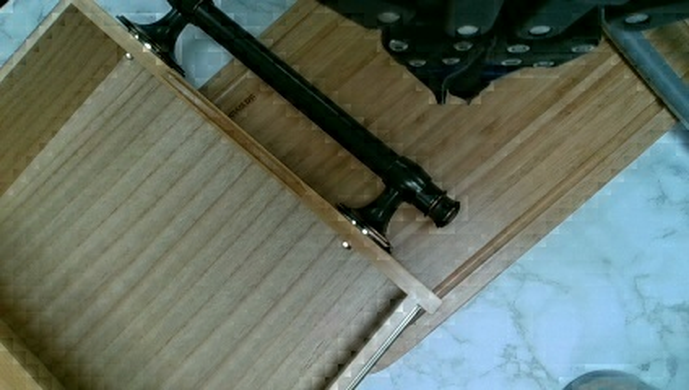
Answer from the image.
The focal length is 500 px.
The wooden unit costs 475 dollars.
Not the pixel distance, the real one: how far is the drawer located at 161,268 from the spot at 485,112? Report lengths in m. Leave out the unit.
0.306
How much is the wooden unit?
It costs 475 dollars.
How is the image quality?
The image is a bit soft and shows blocky compression marks.
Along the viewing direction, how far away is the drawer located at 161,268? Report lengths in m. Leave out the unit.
0.431
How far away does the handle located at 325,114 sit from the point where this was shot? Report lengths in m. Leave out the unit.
0.373
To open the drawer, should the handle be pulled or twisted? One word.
Pulled
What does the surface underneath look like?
Pale, marble-patterned surface
